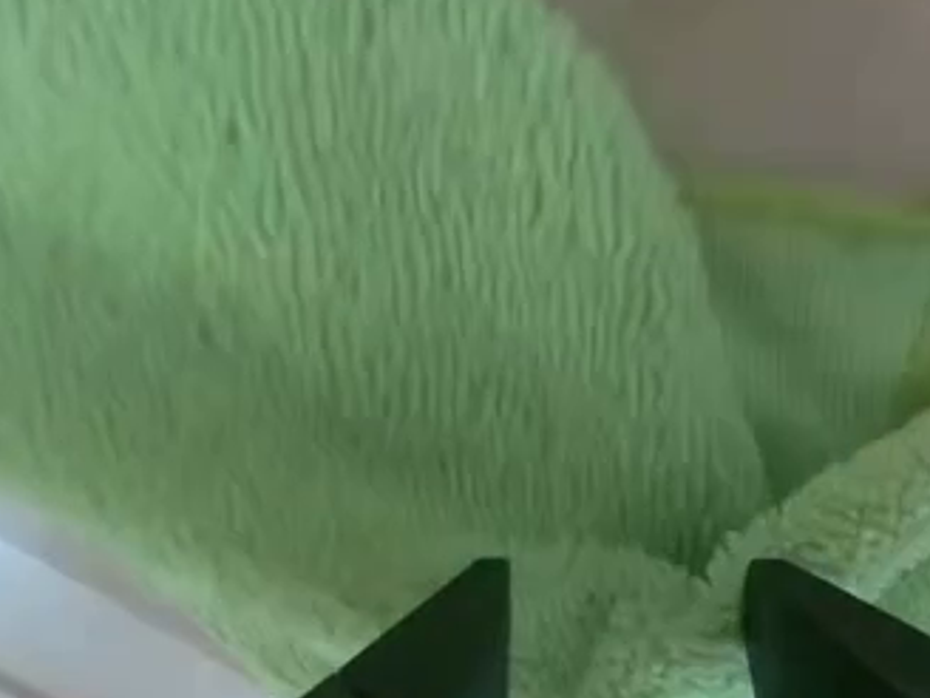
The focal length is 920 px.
| forward gripper travel left to the towel seen at [182, 200] | 2.0 centimetres |
| left/right shift for the towel seen at [182, 200] | Left by 5.5 centimetres |
